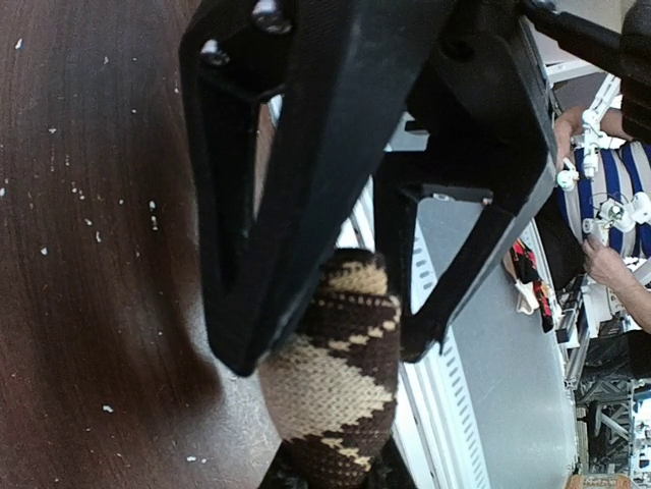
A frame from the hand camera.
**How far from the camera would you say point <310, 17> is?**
It's 3.9 cm away.

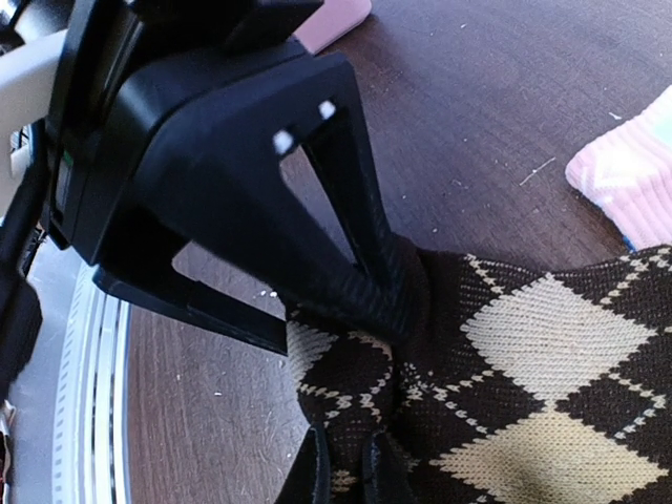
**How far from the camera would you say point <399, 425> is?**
It's 9.1 cm away.

